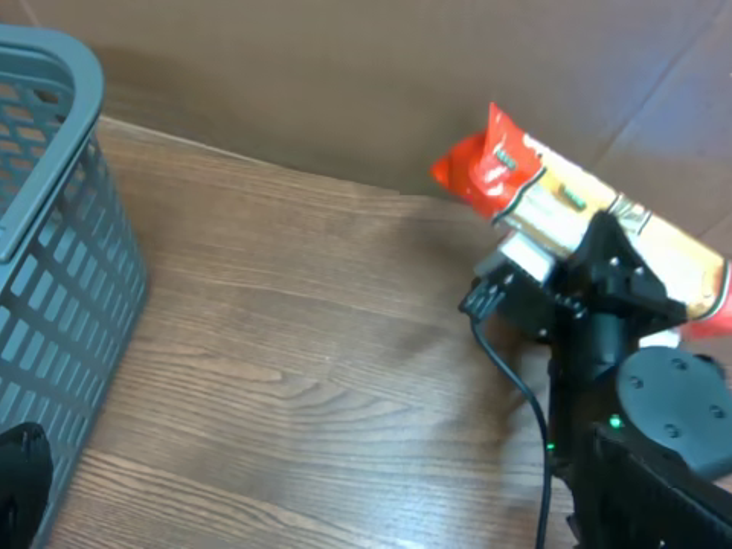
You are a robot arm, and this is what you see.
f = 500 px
forward distance from the gripper tips along the gripper's axis to the slim red stick packet (millimetres):
297
end effector lateral offset to the slim red stick packet (millimetres):
right 164
